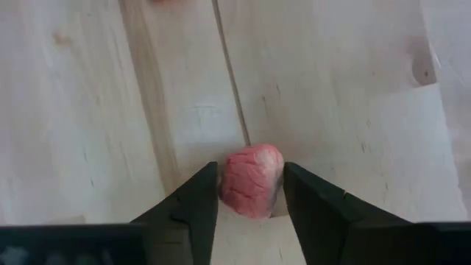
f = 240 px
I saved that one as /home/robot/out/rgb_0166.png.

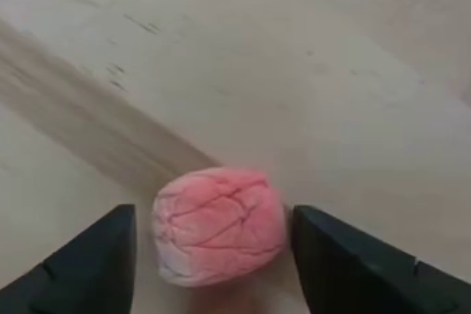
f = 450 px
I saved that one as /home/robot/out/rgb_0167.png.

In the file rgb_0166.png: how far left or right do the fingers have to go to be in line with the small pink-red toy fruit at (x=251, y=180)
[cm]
0.4 left
